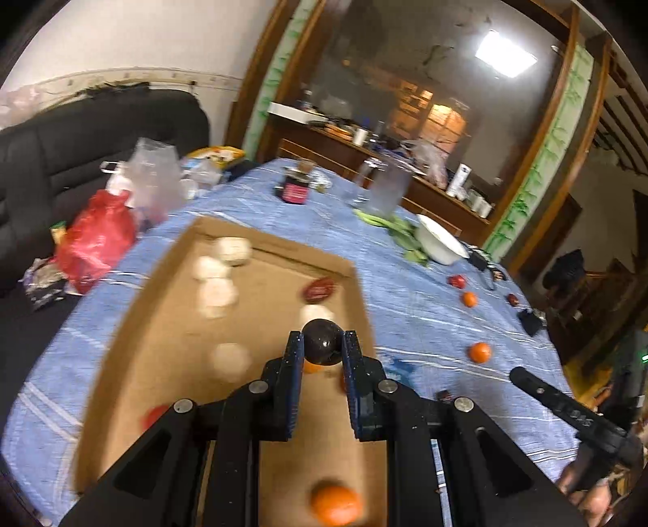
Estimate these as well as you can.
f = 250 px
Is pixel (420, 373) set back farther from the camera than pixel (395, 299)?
No
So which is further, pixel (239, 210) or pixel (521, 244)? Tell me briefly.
Of pixel (239, 210) and pixel (521, 244), the one with the larger depth is pixel (521, 244).
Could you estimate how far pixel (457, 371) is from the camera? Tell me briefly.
The range from the camera to pixel (457, 371) is 284 millimetres.
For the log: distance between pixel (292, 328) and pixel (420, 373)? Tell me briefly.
Pixel (292, 328) and pixel (420, 373) are 158 millimetres apart.
